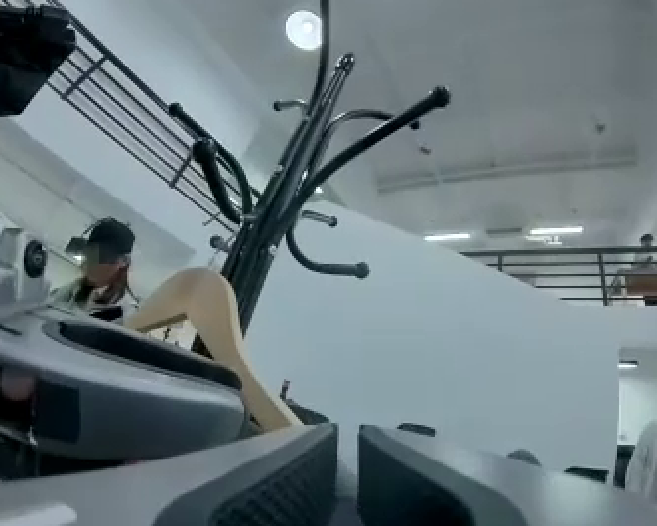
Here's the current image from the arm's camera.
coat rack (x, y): (284, 205)
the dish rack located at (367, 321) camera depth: not in frame
